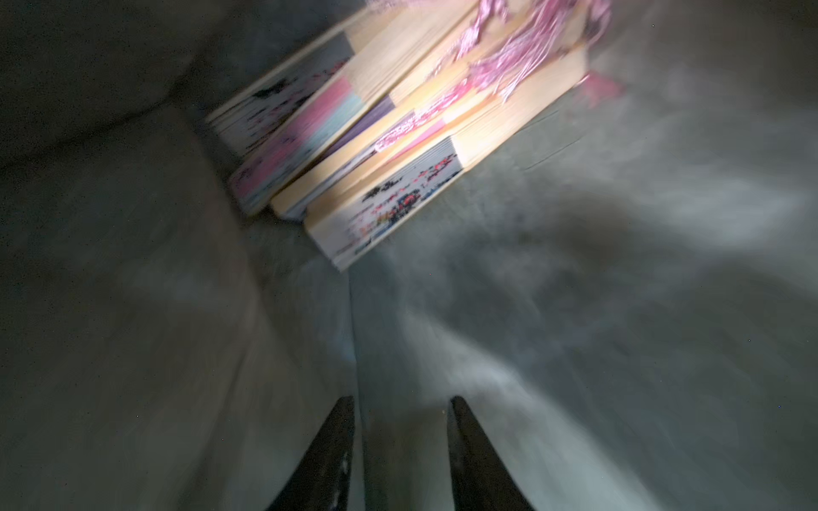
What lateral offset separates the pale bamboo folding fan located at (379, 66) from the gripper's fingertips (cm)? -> 1.5 centimeters left, roughly.
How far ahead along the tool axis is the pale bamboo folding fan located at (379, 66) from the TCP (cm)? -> 14.3 centimeters or so.
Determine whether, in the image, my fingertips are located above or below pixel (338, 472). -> The fingertips appear above pixel (338, 472) in the image.
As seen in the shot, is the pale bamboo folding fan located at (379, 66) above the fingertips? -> Yes.
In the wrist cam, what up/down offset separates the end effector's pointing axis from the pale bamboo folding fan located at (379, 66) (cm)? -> It's 10.4 centimeters up.
